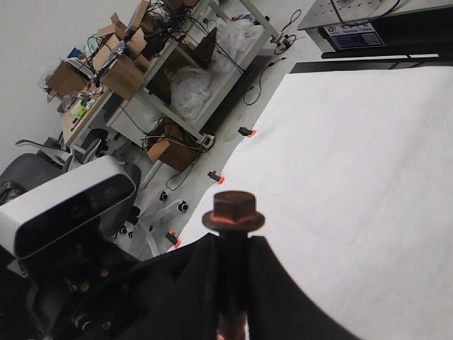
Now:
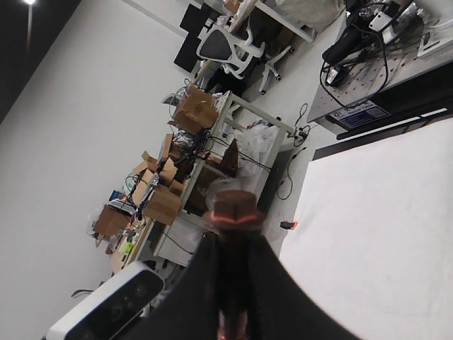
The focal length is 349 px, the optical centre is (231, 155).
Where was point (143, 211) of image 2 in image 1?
[102, 78]
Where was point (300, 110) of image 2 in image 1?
[291, 16]
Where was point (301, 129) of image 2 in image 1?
[286, 37]
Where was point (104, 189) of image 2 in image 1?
[63, 43]
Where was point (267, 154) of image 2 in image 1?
[245, 55]
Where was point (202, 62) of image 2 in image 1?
out of view
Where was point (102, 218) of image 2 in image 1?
[58, 74]
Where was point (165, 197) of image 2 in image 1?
[128, 70]
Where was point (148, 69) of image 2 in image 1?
out of view
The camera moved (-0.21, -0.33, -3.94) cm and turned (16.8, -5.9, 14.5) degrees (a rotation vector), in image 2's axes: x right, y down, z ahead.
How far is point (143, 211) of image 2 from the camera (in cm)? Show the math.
In image 1: (102, 78)
Lens distortion: small
Corrected for the turn = (102, 78) rotated by (-16.8, 5.9, -14.5) degrees = (140, 210)
Shift in x = 140 - 143 = -3 px, too small to triangulate
Depth ≈ 232.3 cm
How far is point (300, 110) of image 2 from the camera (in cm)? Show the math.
In image 1: (291, 16)
Lens distortion: small
Corrected for the turn = (291, 16) rotated by (-16.8, 5.9, -14.5) degrees = (300, 109)
Shift in y = 109 - 110 = -1 px, too small to triangulate
Depth ≈ 308.1 cm
